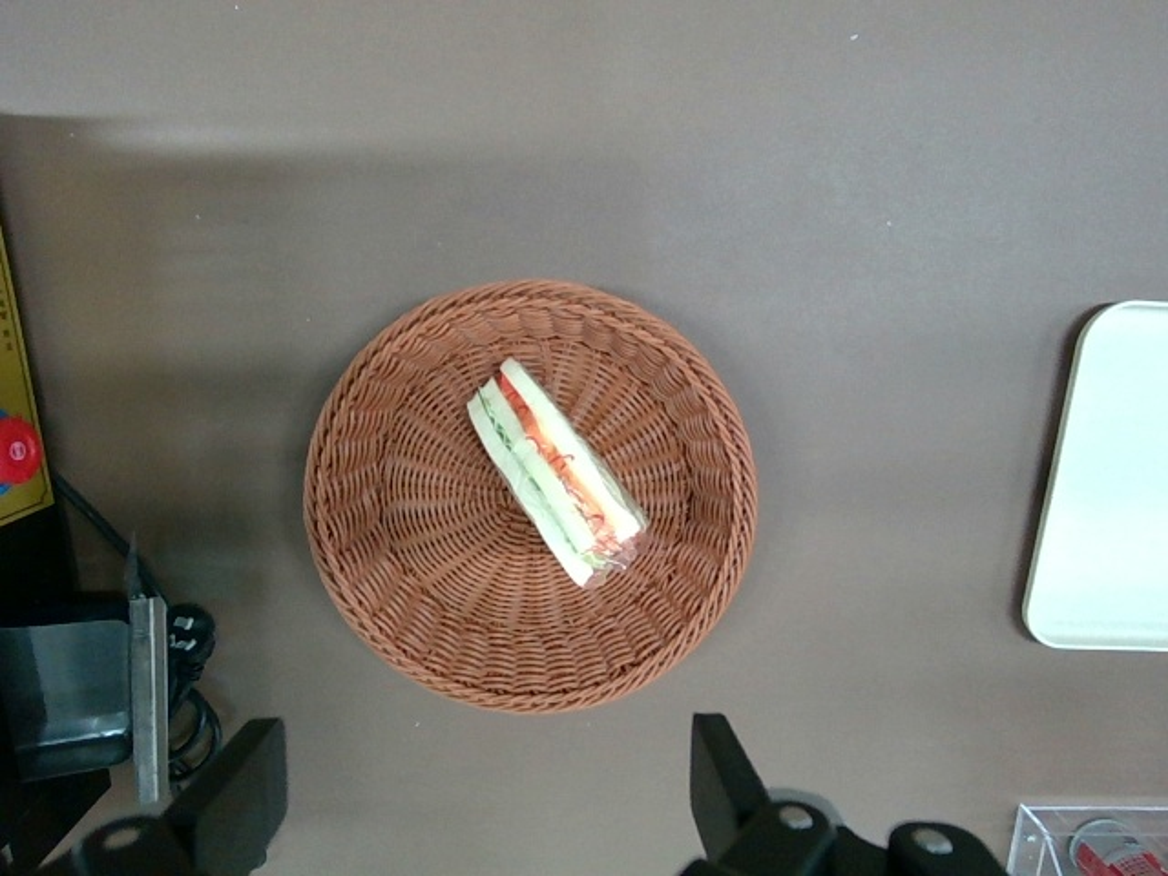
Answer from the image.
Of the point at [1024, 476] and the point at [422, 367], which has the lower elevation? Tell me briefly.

The point at [1024, 476] is lower.

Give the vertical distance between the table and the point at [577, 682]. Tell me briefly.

Its height is 4.8 centimeters.

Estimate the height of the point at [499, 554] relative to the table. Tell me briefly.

It's 1.6 centimeters up.

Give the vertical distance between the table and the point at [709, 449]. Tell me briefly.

Its height is 4.0 centimeters.

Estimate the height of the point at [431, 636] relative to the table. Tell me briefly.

It's 3.2 centimeters up.

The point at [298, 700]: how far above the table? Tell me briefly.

It's 0.0 centimeters up.

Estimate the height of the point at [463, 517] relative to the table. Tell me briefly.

Its height is 1.5 centimeters.

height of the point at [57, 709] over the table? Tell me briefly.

Its height is 6.3 centimeters.

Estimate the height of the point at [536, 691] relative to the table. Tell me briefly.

Its height is 4.9 centimeters.

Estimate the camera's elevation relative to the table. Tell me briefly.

The camera is at 49.6 centimeters.

